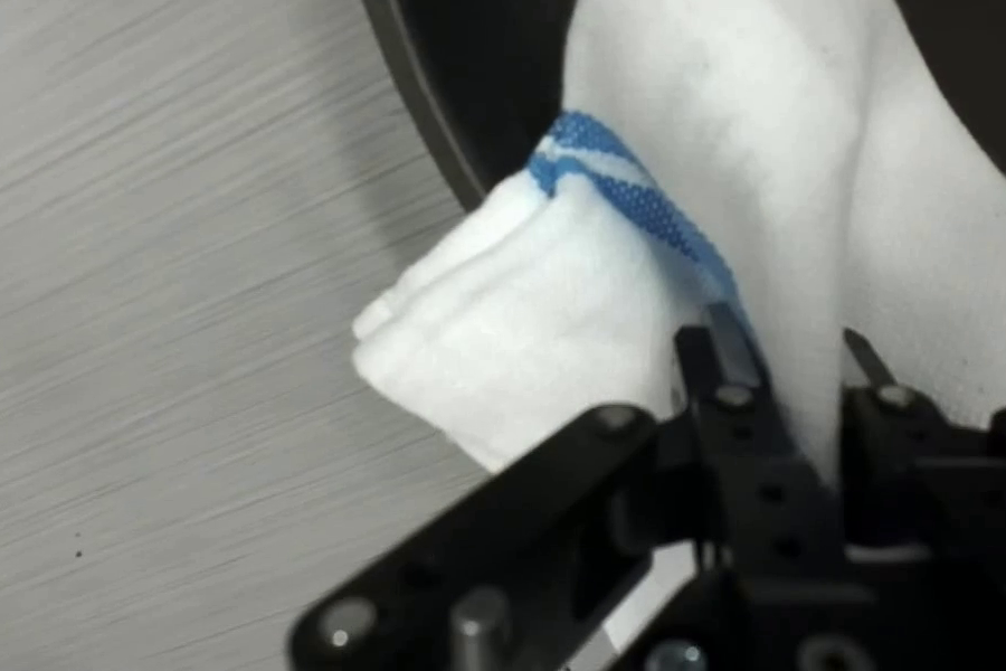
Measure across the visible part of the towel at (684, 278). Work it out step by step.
Real size ≈ 12.6 cm
Opposite edges: (445, 433), (949, 108)
Size in the image = √((949 - 445)² + (433 - 108)²) = 600 px
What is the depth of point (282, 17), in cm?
20.8
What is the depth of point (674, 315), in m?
0.168
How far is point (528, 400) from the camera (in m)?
0.173
